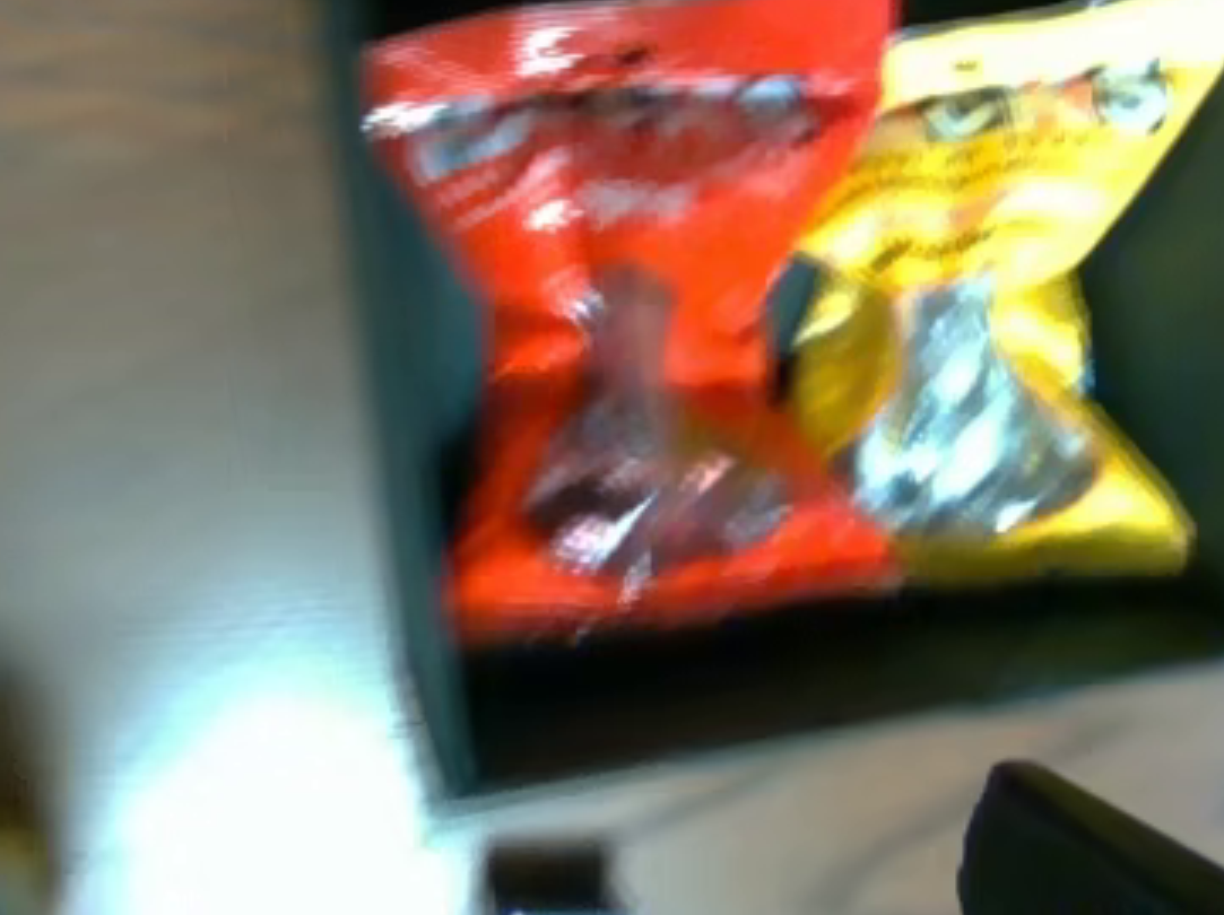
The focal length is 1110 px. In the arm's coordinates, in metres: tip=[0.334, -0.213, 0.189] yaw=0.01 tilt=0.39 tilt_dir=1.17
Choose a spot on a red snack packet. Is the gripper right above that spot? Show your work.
Red snack packet: pixel (618, 137)
Where the gripper would land: (326, 480)
Error right in the picture ≈ 0.059 m
Error up in the picture ≈ 0.080 m
Picture right, in the arm's axes = (cos(yaw), sin(yaw)) = (cos(0.01), sin(0.01)) = (1.000, 0.010)
Picture up, in the arm's axes = (-sin(yaw), cos(yaw)) = (-0.010, 1.000)
Move = error right × picture right + error up × picture up = 0.059 × (1.000, 0.010) + 0.080 × (-0.010, 1.000) = (0.058, 0.081) m
Goal = tip + move = (0.334, -0.213) + (0.058, 0.081) = (0.392, -0.132) m
Distance to move = √(0.058² + 0.081²) = 0.100 m
Lined up (within 0.02 m)? 0.100 ≥ 0.02, so no
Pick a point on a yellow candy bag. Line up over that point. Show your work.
Yellow candy bag: pixel (1039, 99)
Where the gripper would land: (326, 480)
Error right in the picture ≈ 0.157 m
Error up in the picture ≈ 0.092 m
Picture right, in the arm's axes = (cos(yaw), sin(yaw)) = (cos(0.01), sin(0.01)) = (1.000, 0.010)
Picture up, in the arm's axes = (-sin(yaw), cos(yaw)) = (-0.010, 1.000)
Move = error right × picture right + error up × picture up = 0.157 × (1.000, 0.010) + 0.092 × (-0.010, 1.000) = (0.156, 0.094) m
Goal = tip + move = (0.334, -0.213) + (0.156, 0.094) = (0.490, -0.119) m
Distance to move = √(0.156² + 0.094²) = 0.182 m
Lined up to begin with (within 0.02 m)? 0.182 ≥ 0.02, so no
